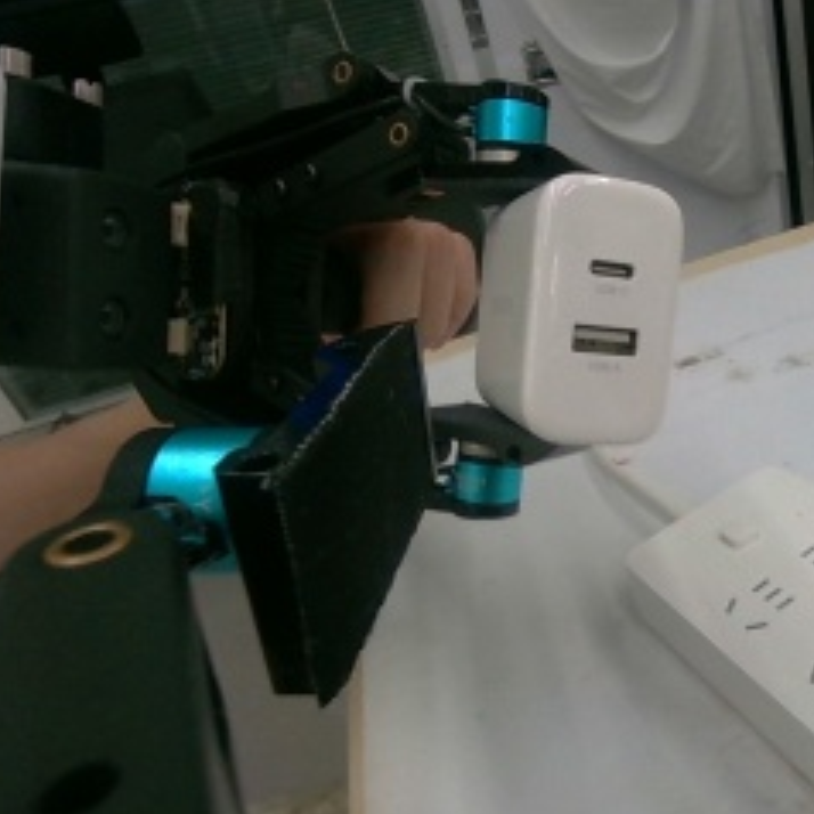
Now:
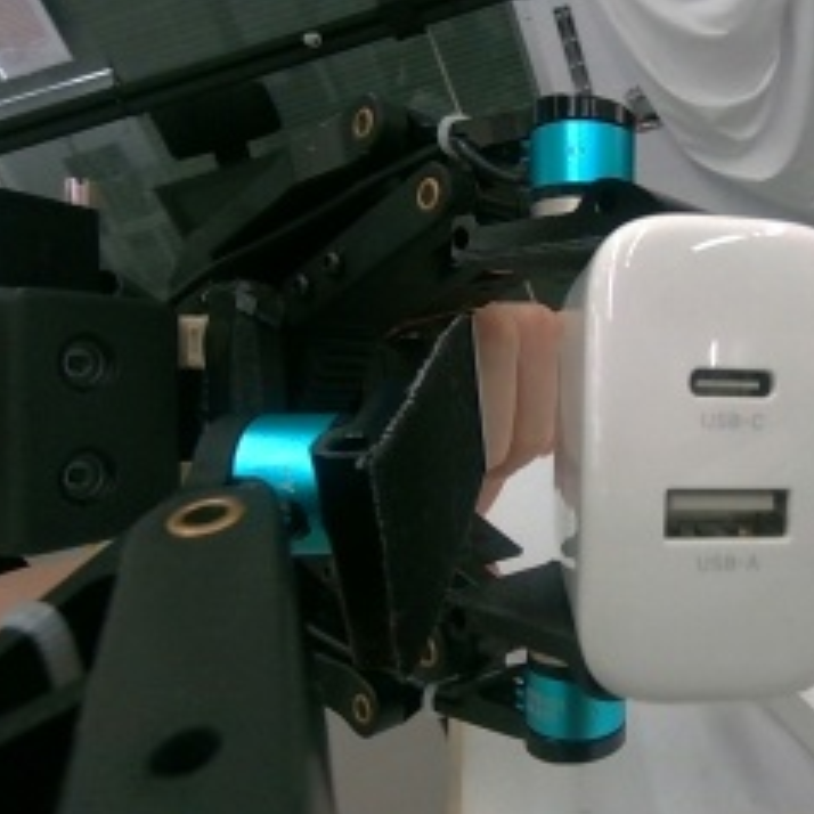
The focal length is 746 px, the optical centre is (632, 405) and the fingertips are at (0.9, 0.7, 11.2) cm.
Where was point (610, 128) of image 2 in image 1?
[533, 106]
